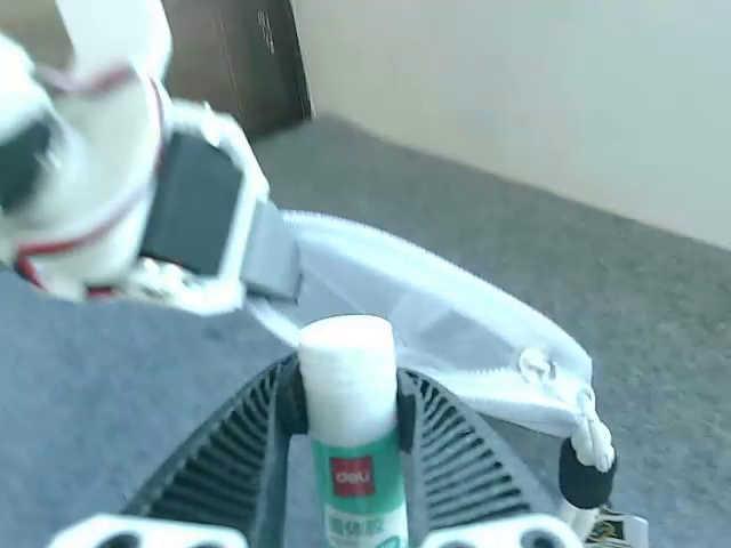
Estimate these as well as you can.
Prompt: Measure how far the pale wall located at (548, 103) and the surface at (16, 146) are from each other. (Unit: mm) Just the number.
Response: 463

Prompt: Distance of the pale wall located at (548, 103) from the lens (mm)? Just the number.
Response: 481

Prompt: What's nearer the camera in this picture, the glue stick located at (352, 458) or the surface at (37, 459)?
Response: glue stick located at (352, 458)

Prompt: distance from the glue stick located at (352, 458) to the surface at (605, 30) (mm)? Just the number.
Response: 419

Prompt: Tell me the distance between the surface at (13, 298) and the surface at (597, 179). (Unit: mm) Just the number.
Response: 566

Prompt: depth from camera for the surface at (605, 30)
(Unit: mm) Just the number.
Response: 409

